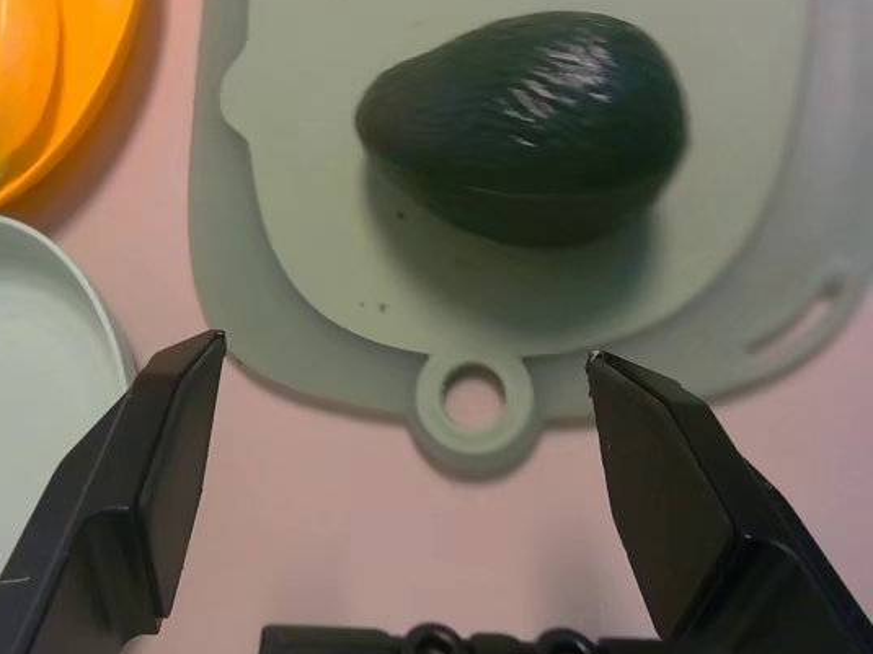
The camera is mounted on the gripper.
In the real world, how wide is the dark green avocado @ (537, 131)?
Just about 2.9 in.
